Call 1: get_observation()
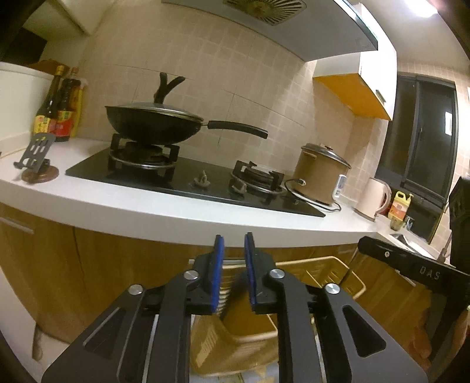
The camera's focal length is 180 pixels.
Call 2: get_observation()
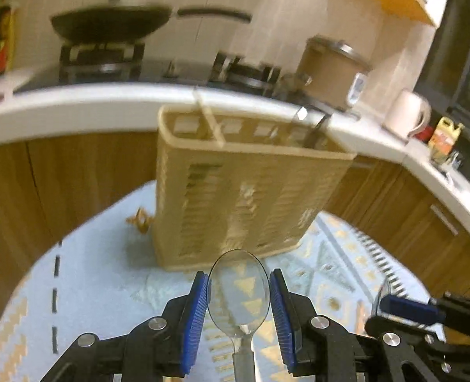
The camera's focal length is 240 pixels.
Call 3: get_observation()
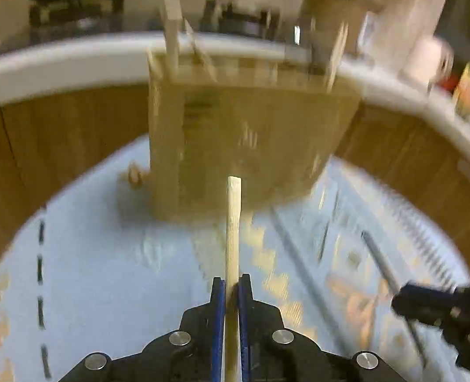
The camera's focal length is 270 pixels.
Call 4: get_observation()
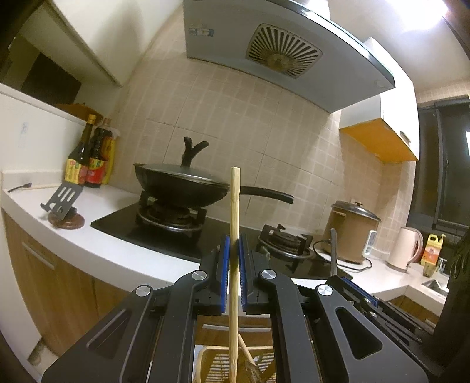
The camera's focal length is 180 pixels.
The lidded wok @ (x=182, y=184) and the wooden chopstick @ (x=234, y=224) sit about 0.33 metres from each other.
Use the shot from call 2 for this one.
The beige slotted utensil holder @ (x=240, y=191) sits 0.19 metres from the camera.
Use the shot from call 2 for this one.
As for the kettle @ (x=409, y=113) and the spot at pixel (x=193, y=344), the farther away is the kettle @ (x=409, y=113).
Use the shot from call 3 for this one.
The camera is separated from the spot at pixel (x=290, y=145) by 0.22 metres.
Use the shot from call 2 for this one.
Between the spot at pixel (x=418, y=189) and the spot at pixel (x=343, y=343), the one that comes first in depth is the spot at pixel (x=343, y=343).
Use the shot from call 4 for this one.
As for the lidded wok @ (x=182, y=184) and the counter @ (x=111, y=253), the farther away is the lidded wok.
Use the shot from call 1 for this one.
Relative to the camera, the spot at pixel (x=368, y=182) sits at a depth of 0.89 metres.
